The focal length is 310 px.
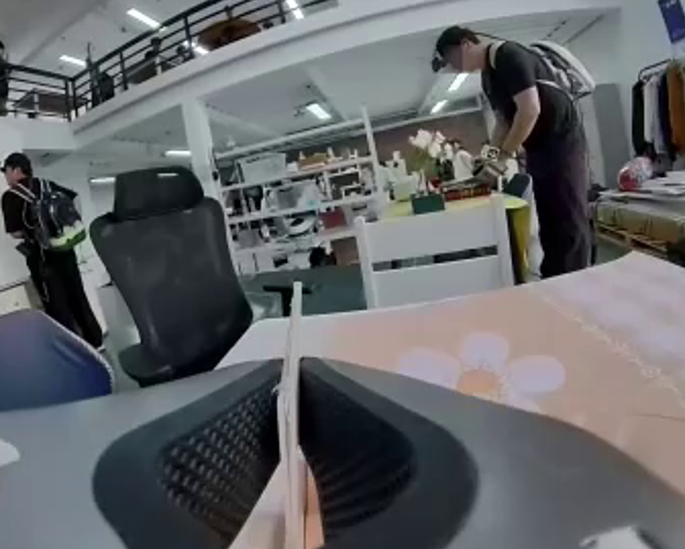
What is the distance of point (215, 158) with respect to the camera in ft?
11.445

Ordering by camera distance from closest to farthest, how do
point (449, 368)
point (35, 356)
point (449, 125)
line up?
point (449, 368), point (35, 356), point (449, 125)

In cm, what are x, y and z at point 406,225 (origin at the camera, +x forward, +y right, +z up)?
(74.7, 15.8, 11.6)

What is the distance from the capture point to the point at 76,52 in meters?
4.349

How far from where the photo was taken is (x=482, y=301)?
48.0 cm

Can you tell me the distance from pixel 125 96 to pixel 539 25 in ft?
18.297

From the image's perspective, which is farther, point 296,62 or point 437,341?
point 296,62

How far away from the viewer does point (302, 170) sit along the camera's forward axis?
3.237 m

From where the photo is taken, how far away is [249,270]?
431.2cm

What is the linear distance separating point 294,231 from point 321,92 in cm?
247.1

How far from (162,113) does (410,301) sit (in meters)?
4.180

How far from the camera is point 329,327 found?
19.72 inches

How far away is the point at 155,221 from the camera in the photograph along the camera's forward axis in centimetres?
97.2

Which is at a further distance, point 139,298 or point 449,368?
point 139,298

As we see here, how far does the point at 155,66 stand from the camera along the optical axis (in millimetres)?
3299

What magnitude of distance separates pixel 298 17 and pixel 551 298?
14.046 feet

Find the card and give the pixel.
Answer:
[286,427]

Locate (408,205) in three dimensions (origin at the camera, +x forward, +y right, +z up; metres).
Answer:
(1.865, 0.415, 0.418)
